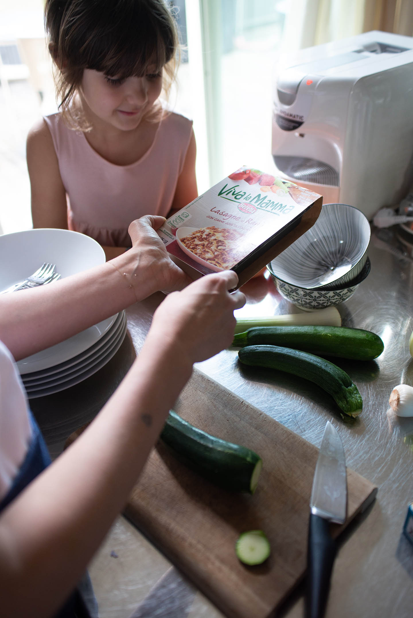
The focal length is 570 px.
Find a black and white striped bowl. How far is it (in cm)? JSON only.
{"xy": [326, 249], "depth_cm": 83.9}
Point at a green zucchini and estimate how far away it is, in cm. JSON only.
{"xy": [316, 340], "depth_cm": 72.1}
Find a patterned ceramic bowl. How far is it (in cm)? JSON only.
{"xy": [319, 292], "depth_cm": 74.7}
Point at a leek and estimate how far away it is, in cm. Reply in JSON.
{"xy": [292, 319], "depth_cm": 76.9}
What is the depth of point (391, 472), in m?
0.615
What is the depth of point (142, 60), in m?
0.810
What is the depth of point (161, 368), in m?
0.520
